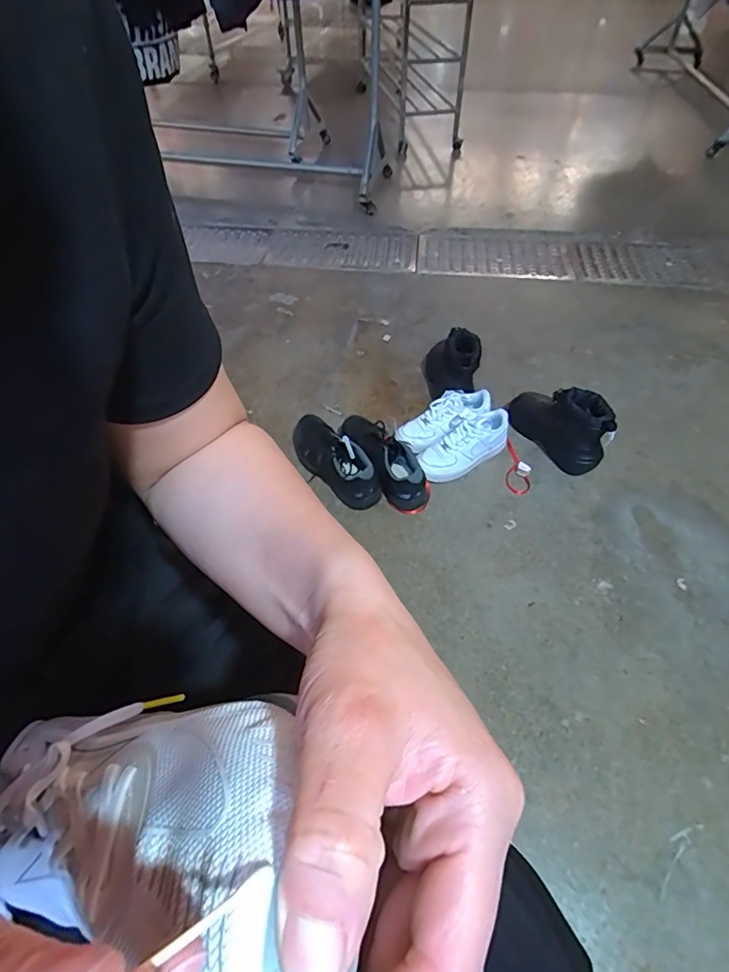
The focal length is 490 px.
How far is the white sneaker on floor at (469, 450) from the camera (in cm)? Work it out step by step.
Opposite edges: (425, 472), (508, 419)
Physical span across the line of sight ≈ 23.7 cm
Apparent span = √((508 - 425)² + (472 - 419)²) = 98 px
Depth = focal length × physical span / apparent span = 490 × 23.7 / 98 = 118.5 cm
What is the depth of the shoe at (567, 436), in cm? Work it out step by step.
Opposite edges: (519, 393), (600, 463)
Physical span across the line of sight ≈ 25.7 cm
Apparent span = √((600 - 519)² + (463 - 393)²) = 107 px
Depth = focal length × physical span / apparent span = 490 × 25.7 / 107 = 117.7 cm
